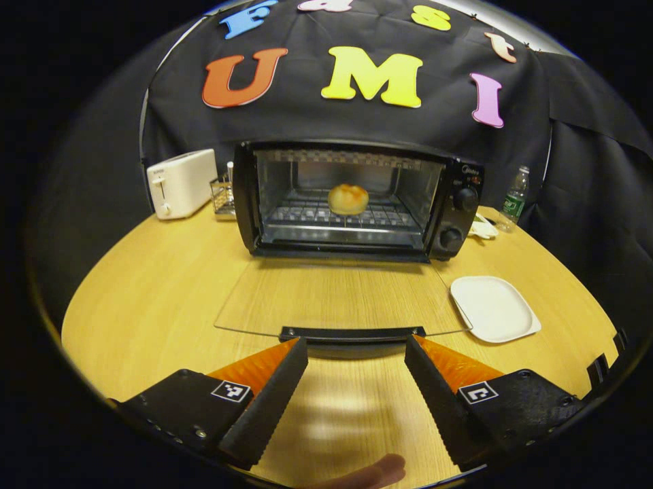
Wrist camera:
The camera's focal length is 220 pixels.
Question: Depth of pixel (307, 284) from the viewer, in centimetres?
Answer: 27.0cm

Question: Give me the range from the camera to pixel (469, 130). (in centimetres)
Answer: 53.4cm

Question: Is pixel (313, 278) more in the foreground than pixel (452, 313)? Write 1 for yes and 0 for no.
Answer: 0

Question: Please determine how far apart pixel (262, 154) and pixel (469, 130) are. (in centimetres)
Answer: 72.0cm

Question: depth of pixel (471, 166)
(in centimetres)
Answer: 20.4cm

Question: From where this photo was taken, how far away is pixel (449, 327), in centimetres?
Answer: 19.6cm

